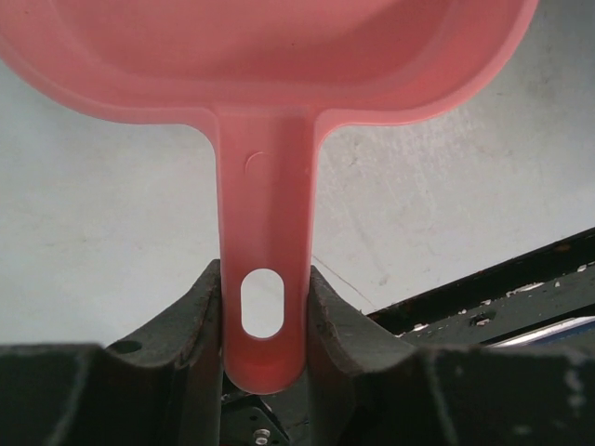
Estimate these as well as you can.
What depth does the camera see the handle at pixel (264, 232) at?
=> About 111mm.
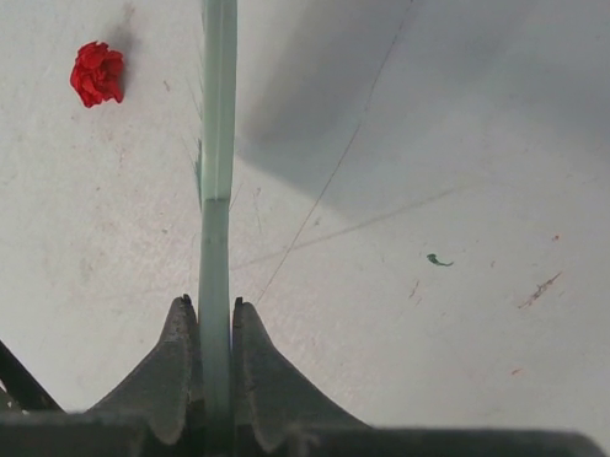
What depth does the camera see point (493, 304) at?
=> About 266mm.
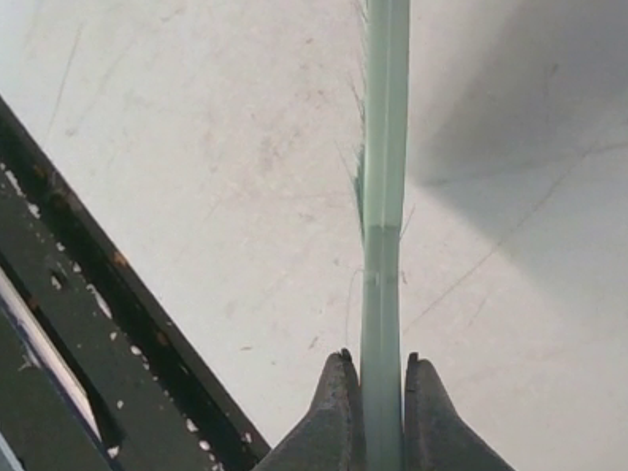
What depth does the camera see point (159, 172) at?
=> About 385mm.
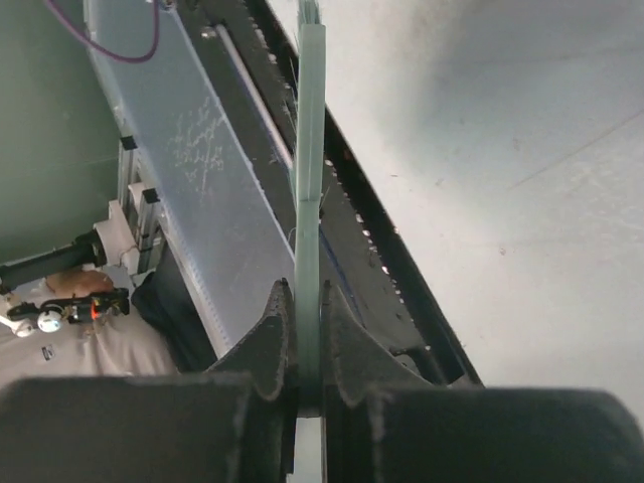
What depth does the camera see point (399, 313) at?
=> About 346mm.
